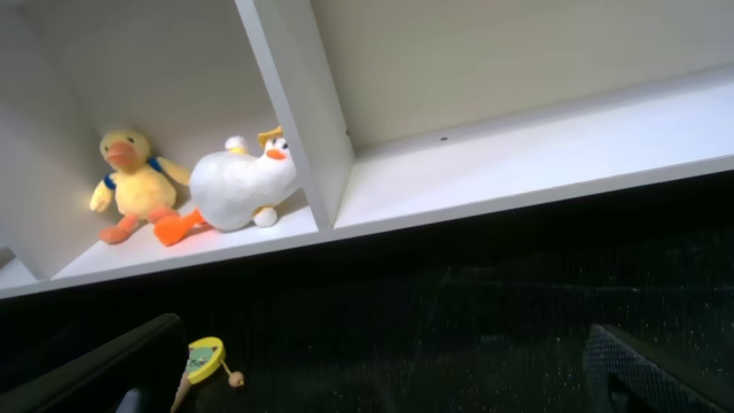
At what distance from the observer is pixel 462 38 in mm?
432

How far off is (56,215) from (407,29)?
0.439 m

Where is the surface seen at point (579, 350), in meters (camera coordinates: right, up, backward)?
(0.048, -0.031, -0.083)

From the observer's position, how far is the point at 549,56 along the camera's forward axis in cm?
43.7

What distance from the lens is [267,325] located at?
0.369 m

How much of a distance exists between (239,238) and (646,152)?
0.356 m

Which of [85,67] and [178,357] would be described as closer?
[178,357]

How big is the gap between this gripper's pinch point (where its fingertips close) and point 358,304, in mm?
269

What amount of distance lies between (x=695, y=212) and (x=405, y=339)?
29.8cm

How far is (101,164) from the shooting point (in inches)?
18.34

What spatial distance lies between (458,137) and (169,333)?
1.319ft

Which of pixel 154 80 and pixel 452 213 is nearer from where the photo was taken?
pixel 452 213

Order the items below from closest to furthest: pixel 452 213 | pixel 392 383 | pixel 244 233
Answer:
pixel 392 383 < pixel 452 213 < pixel 244 233

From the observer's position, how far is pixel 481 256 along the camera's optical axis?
0.375 m

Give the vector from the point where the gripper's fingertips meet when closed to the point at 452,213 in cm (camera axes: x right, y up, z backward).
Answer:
(7.0, 2.7, -20.5)

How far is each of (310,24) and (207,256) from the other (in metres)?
0.261

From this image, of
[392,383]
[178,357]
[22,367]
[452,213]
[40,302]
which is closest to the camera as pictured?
[178,357]

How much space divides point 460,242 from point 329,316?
0.159m

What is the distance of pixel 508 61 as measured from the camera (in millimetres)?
442

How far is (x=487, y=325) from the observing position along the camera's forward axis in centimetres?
30.0

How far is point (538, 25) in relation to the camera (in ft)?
1.385

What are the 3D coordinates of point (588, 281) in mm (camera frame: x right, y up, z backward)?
(187, -60, -311)

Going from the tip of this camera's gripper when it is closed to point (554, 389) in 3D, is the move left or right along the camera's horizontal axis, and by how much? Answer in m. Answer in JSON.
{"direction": "right", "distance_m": 0.122}

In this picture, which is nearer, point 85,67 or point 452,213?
point 452,213

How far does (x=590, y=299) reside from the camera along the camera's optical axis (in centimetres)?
29.5

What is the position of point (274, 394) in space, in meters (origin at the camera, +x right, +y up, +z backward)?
(-0.071, -0.145, -0.295)

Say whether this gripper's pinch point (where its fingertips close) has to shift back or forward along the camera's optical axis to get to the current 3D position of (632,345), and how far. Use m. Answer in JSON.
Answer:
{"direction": "back", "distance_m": 0.025}
